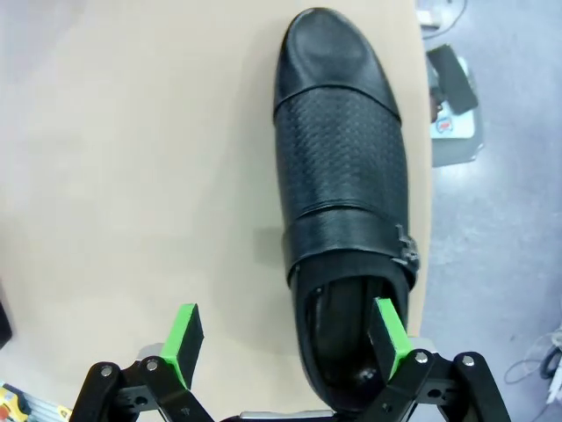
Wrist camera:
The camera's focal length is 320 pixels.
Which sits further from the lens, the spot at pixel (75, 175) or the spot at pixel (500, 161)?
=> The spot at pixel (500, 161).
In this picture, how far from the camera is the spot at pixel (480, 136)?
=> Approximately 66.2cm.
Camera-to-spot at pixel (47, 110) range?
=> Approximately 22.9cm.
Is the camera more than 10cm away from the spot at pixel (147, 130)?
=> Yes.
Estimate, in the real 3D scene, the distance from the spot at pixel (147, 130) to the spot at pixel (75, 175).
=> Approximately 8.5cm.
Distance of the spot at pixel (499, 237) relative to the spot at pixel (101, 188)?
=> Approximately 140.7cm.
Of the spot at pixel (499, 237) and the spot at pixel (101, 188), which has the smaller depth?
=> The spot at pixel (101, 188).
